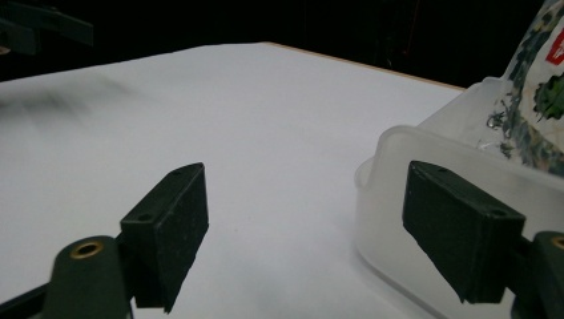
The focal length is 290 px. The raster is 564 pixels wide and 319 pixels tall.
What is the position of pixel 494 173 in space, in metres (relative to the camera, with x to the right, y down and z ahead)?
(0.077, 0.005, 0.104)

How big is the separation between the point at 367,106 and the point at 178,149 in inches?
8.74

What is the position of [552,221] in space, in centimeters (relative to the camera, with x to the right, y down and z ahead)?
(10.2, 2.3, 10.8)

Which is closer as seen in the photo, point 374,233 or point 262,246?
point 374,233

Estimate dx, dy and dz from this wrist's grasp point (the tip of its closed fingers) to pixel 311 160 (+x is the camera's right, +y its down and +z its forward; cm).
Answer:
(1.8, -0.6, 14.3)

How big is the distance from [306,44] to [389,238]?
5.235 feet

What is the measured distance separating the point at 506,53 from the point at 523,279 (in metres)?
1.946

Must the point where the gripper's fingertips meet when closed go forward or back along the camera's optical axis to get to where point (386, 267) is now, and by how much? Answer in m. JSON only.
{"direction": "forward", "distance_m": 0.038}

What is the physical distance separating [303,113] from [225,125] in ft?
0.300

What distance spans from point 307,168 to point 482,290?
18.2 centimetres

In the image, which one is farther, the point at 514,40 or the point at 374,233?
the point at 514,40

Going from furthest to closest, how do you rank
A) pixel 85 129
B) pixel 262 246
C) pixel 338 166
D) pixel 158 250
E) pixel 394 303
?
pixel 85 129
pixel 338 166
pixel 262 246
pixel 394 303
pixel 158 250

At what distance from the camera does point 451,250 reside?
7.4 cm

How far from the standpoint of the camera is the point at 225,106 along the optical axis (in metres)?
0.352

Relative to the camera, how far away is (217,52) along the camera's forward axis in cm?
56.9

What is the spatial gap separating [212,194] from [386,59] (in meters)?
1.901

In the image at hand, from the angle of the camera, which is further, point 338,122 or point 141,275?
point 338,122

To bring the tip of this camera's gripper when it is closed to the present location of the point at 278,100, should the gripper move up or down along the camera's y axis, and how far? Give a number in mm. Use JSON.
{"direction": "up", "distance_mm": 82}

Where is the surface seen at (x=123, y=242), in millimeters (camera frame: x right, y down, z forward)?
(-36, 19, 65)

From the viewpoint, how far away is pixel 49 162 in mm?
257

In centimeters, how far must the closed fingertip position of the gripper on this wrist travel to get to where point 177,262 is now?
5.7

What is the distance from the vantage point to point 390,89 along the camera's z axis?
1.302 ft

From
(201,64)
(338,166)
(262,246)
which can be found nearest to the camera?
(262,246)

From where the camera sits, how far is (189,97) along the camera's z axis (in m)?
0.380

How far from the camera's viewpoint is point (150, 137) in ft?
0.955

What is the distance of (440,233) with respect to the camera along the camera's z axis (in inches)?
3.06

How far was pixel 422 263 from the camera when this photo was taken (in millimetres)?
137
